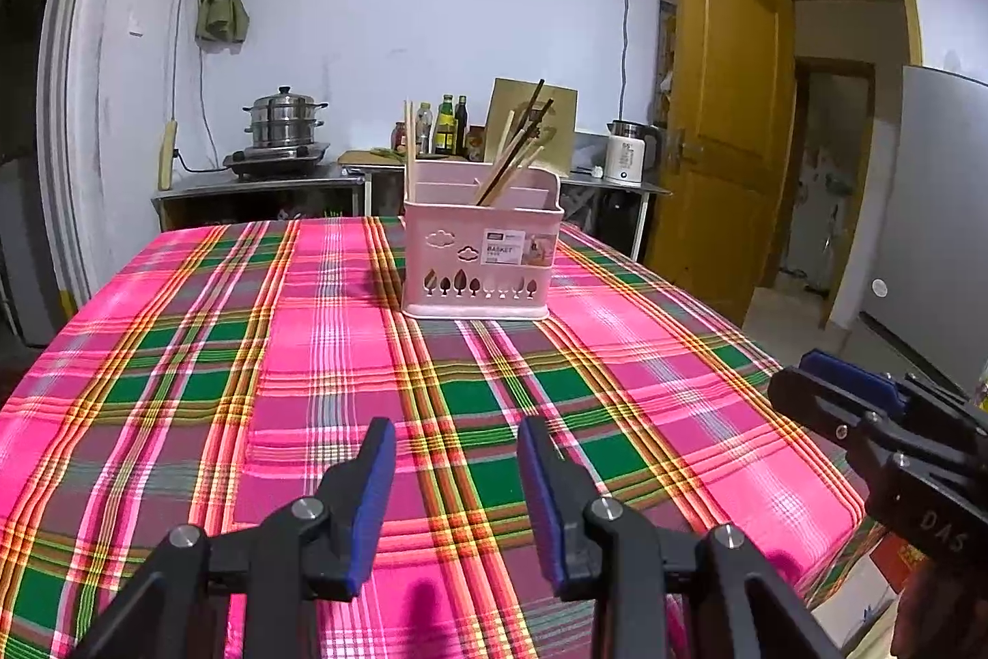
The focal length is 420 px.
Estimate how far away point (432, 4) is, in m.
1.343
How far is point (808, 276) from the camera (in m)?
2.837
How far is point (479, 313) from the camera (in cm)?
39.7
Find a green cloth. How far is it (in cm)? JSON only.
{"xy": [222, 18], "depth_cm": 112.5}
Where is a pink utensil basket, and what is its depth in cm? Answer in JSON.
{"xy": [477, 261], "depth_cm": 37.6}
